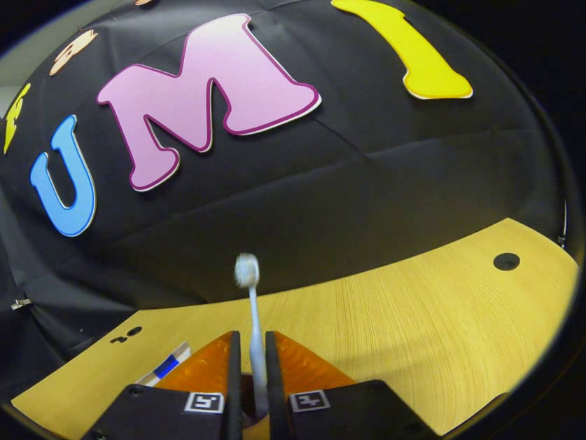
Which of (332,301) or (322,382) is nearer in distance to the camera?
(322,382)

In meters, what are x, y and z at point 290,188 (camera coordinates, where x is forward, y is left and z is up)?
(0.333, 0.003, 0.052)

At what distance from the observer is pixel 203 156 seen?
0.315m

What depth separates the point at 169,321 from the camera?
1.469ft

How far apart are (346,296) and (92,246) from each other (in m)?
0.598

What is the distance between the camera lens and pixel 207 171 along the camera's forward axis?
32.4 cm

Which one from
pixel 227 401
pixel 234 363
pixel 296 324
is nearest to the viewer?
pixel 227 401

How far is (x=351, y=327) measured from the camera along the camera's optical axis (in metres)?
0.266

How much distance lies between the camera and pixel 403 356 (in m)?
0.179

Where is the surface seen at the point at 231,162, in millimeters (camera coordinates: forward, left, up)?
(319, 89, 98)

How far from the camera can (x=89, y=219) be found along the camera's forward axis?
356mm

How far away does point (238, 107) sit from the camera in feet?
0.940

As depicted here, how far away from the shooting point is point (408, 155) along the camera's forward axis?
30.0cm

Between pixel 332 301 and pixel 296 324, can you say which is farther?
pixel 332 301

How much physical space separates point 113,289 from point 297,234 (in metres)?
0.567

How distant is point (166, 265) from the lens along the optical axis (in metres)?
0.414

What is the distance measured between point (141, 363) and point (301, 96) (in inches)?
23.52

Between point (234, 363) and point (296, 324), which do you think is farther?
point (296, 324)

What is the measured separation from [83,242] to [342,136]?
0.635 metres

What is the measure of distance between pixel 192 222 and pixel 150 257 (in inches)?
6.32

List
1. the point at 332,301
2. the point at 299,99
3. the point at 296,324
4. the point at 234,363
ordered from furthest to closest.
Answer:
the point at 332,301 → the point at 296,324 → the point at 299,99 → the point at 234,363

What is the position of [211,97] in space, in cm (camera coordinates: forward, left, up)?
(28.0, 11.1, 21.5)

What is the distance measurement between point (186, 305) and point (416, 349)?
20.90 inches
